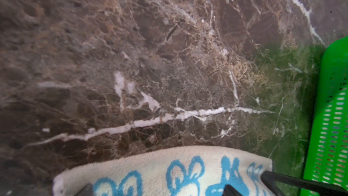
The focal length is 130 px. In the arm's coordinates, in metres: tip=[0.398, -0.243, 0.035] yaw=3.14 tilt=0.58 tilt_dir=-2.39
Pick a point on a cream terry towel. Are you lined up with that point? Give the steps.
Cream terry towel: at (177, 160)
Where the gripper would land: (145, 178)
Error right in the image ≈ 0.034 m
Error up in the image ≈ 0.009 m
Image right, in the arm's axes = (cos(yaw), sin(yaw)) = (cos(3.14), sin(3.14)) = (-1.000, 0.002)
Image up, in the arm's axes = (-sin(yaw), cos(yaw)) = (-0.002, -1.000)
Move = error right × image right + error up × image up = 0.034 × (-1.000, 0.002) + 0.009 × (-0.002, -1.000) = (-0.034, -0.009) m
New position = tip + move = (0.398, -0.243) + (-0.034, -0.009) = (0.364, -0.252) m
Distance to move = √((-0.034)² + (-0.009)²) = 0.035 m
Lined up (within 0.02 m)? 0.035 ≥ 0.02, so no
